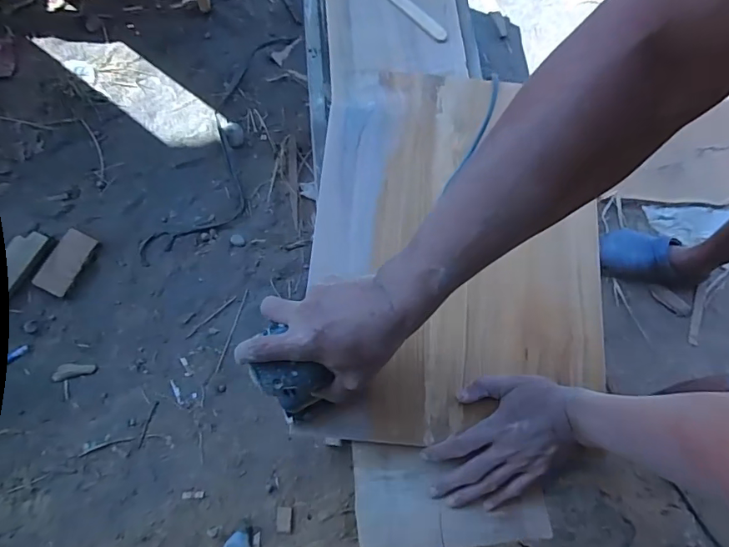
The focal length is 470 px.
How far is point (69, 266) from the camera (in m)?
1.01
